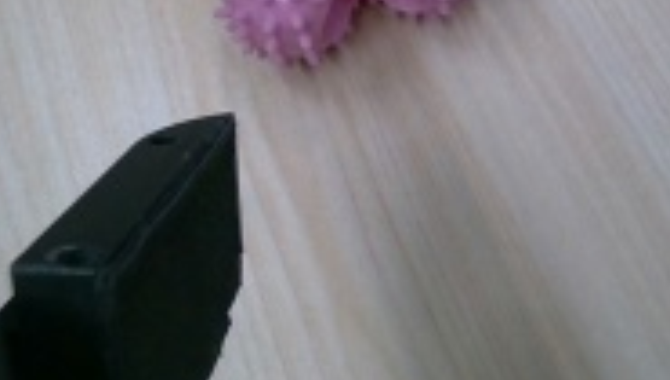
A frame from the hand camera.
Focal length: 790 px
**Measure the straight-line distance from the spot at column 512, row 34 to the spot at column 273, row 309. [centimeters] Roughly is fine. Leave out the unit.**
8

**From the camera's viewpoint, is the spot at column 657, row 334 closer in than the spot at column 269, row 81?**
yes

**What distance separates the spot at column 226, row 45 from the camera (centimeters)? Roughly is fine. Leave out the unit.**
18

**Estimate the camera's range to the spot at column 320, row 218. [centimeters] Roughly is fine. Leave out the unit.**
17

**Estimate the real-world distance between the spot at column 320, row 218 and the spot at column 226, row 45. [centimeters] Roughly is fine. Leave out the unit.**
5

